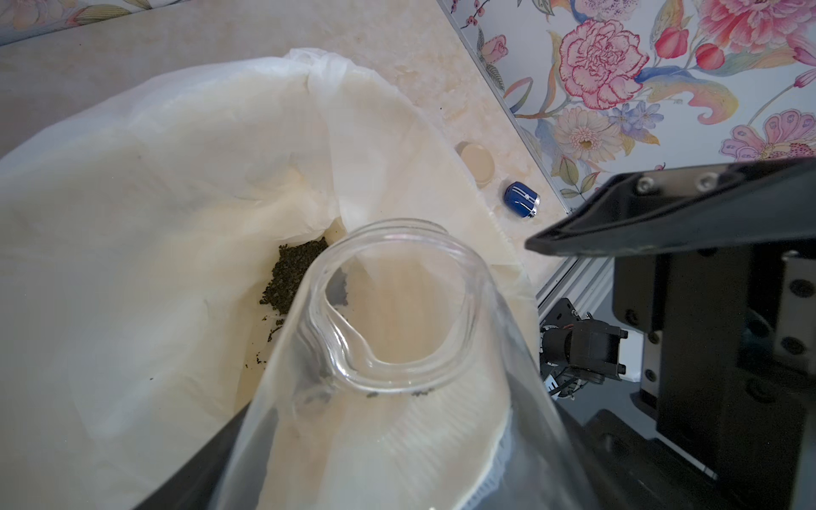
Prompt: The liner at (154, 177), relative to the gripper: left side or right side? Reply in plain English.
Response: Horizontally, the liner at (154, 177) is offset from the gripper to the left.

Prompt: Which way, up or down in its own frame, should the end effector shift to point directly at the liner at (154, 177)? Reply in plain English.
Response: To aim directly at the liner at (154, 177), the end effector must shift, in its own frame, up.

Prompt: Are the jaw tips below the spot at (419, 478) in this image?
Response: No.

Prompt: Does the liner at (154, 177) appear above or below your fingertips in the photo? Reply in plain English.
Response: In the photo, the liner at (154, 177) is above the fingertips.

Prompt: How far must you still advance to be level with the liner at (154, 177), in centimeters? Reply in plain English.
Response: The remaining forward travel before the fingers are even with the liner at (154, 177) is 9.5 cm.

